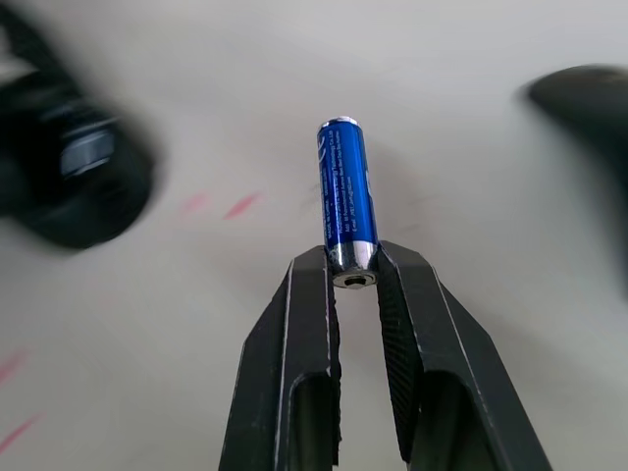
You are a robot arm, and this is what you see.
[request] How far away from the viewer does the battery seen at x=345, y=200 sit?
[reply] The camera is 10.1 cm from the battery seen at x=345, y=200.
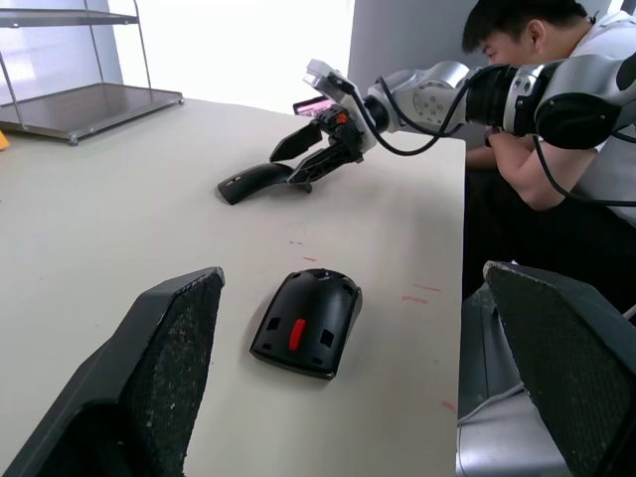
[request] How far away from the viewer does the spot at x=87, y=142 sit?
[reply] The camera is 59.1 cm from the spot at x=87, y=142.
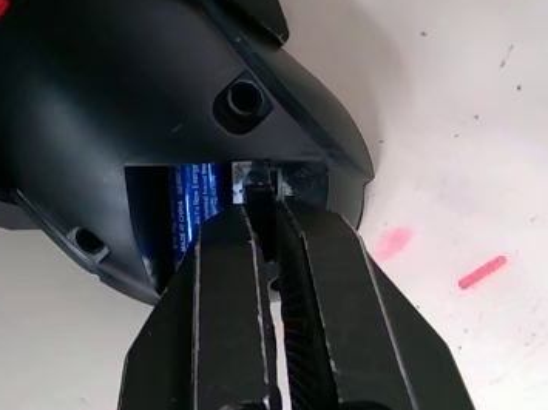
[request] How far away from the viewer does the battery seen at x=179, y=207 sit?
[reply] The camera is 11.4 cm from the battery seen at x=179, y=207.
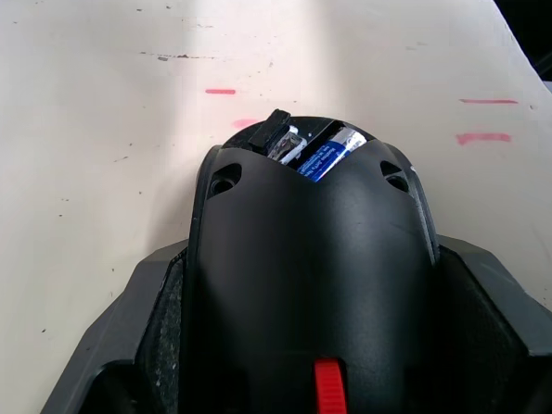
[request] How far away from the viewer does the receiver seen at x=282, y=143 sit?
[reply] The camera is 10.1 cm from the receiver seen at x=282, y=143.
